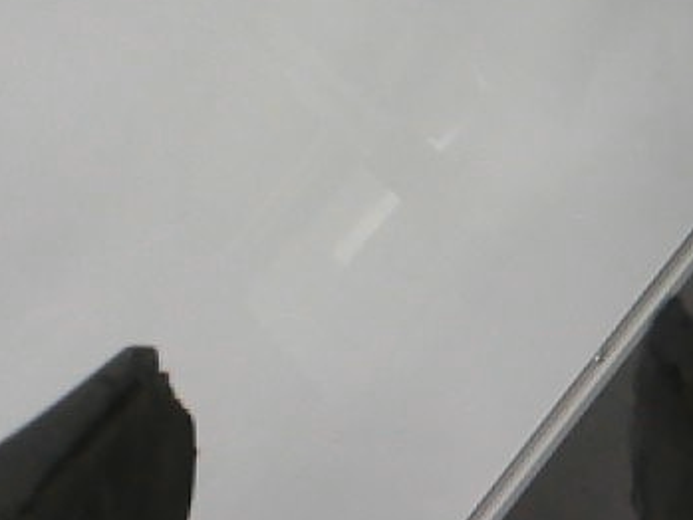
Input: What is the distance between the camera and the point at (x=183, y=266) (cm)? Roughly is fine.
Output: 33
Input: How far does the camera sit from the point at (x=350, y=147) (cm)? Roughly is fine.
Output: 35
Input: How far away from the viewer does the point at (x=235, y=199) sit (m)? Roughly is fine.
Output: 0.33
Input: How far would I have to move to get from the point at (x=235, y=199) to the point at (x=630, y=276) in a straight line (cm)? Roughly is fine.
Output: 20
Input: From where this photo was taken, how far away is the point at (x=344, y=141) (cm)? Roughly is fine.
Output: 35
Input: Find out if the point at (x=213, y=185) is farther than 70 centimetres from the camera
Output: no
